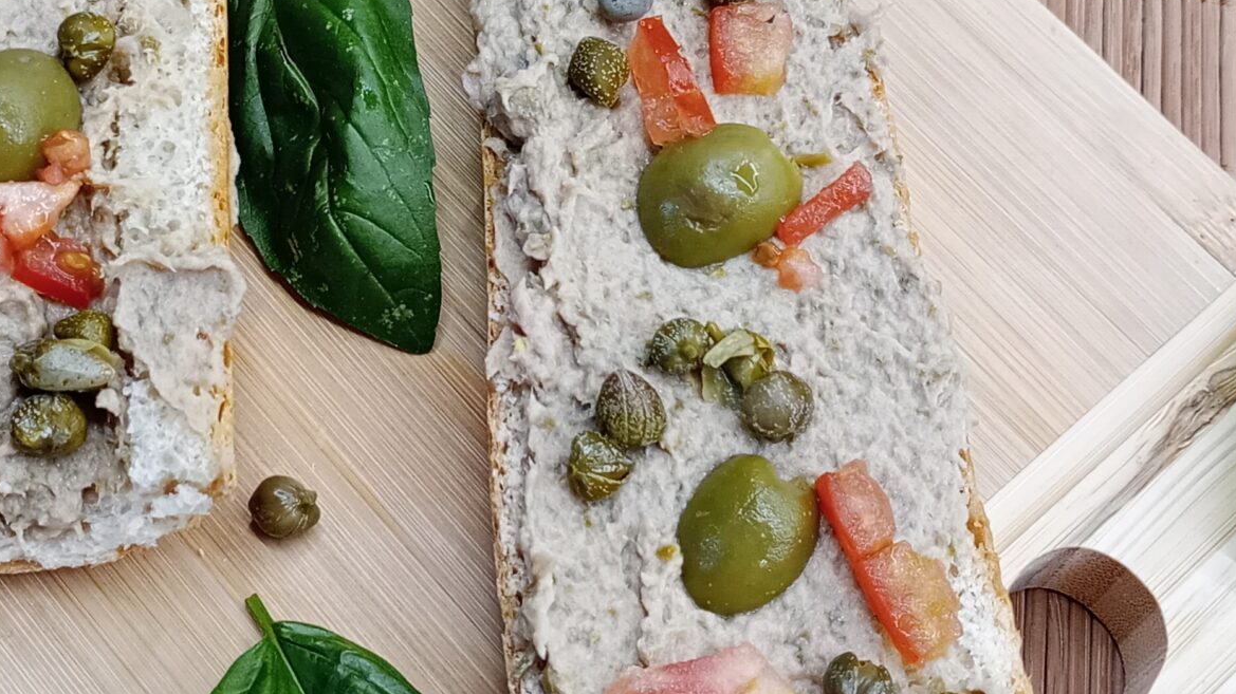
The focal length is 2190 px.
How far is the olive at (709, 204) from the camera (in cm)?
27.2
